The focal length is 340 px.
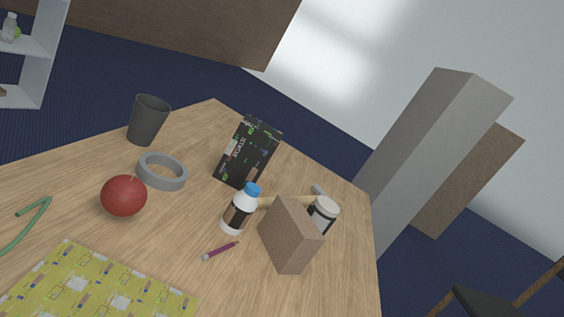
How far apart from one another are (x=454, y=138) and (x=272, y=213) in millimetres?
1451

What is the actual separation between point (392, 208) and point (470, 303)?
697mm

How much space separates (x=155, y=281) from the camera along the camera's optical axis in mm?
458

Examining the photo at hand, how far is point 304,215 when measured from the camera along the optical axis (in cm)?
64.8

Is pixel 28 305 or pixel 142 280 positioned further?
pixel 142 280

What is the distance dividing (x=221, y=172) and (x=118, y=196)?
294 millimetres

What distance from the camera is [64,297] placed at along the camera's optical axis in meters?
0.38

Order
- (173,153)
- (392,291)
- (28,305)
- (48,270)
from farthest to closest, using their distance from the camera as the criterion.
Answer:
1. (392,291)
2. (173,153)
3. (48,270)
4. (28,305)

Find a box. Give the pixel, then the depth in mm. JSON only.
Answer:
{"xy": [289, 235], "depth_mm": 612}

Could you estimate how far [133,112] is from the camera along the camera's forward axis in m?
0.70

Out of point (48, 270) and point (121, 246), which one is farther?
point (121, 246)

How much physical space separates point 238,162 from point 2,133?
4.280ft

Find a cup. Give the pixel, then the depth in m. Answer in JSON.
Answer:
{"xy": [146, 119], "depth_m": 0.697}

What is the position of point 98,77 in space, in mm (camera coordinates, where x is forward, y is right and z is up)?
(2381, -1286, 571)

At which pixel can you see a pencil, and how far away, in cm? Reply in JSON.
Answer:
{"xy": [218, 250], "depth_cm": 57.3}

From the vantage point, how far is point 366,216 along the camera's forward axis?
1.06 meters

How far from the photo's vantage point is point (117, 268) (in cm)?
44.4

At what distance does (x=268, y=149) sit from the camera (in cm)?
74.6

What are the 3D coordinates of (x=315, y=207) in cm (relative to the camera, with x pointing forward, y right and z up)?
(71.0, 7.0, -10.3)

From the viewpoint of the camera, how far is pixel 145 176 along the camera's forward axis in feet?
2.07
